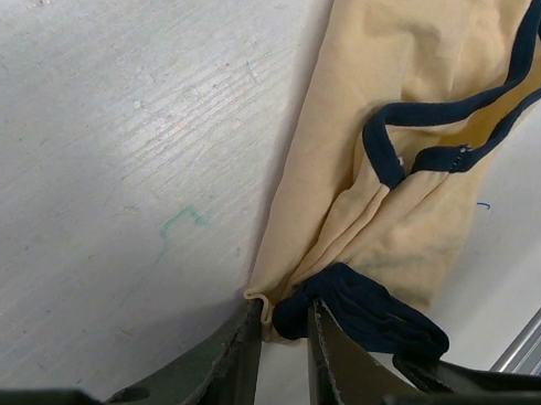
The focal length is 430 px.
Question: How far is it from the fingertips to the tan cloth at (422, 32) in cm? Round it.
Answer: roughly 10 cm

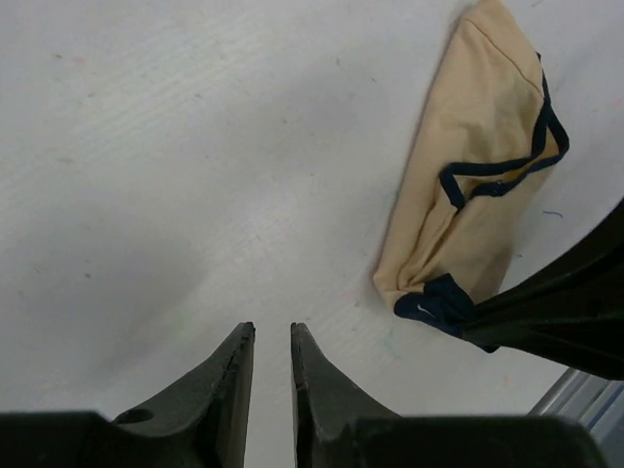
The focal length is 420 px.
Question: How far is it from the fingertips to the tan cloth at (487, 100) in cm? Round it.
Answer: roughly 20 cm

